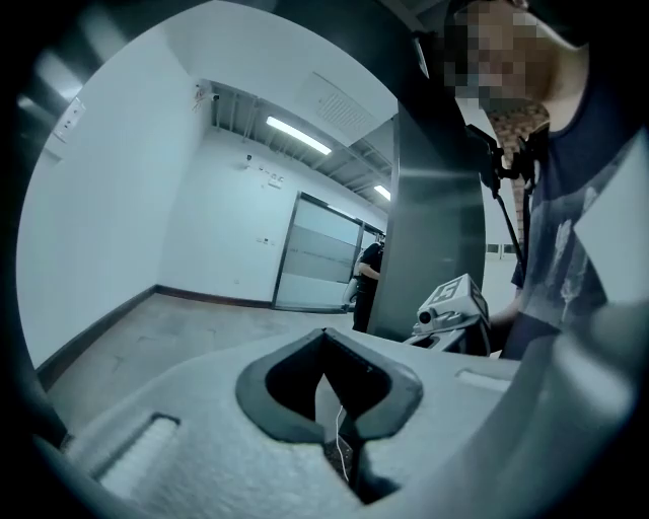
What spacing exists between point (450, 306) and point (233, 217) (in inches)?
125.00

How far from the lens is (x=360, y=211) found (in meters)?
4.21

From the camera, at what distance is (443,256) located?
574mm

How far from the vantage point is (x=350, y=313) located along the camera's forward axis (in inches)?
159.42

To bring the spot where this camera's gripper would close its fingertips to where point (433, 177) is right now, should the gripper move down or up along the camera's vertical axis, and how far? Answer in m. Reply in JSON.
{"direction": "up", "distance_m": 0.458}

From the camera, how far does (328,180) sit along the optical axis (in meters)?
3.63

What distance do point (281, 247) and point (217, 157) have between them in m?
2.27

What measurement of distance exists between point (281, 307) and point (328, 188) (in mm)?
3029

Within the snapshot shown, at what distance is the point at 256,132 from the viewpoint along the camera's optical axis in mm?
2472

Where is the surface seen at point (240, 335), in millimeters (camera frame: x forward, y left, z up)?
(1707, 1105, -1039)

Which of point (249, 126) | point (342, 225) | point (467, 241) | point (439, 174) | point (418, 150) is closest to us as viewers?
point (467, 241)

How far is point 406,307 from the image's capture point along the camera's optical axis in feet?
2.18

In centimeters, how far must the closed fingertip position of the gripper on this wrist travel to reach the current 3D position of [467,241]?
70.8

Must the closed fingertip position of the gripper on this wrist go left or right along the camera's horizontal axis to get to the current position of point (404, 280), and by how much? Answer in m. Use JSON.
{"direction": "right", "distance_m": 0.380}

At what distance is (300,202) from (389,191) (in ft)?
6.72

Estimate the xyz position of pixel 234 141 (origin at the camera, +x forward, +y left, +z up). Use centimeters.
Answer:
(246.1, 189.3, 238.0)

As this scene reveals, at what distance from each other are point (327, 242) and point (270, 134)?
268.7 cm

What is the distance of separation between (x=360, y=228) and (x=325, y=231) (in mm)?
1191

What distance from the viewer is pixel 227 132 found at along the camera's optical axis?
2352 mm

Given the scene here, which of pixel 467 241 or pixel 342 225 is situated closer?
pixel 467 241

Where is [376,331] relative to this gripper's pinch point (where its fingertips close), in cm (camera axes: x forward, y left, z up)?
(64.7, -26.9, -36.4)

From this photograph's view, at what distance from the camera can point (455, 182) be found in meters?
0.56

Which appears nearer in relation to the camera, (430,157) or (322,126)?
(430,157)

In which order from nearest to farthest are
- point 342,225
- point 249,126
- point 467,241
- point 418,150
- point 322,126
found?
1. point 467,241
2. point 418,150
3. point 322,126
4. point 249,126
5. point 342,225

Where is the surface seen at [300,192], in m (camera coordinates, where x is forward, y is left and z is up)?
(3.252, 0.563, 1.424)

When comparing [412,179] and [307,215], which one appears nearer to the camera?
[412,179]

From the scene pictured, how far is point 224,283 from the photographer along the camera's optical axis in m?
2.51
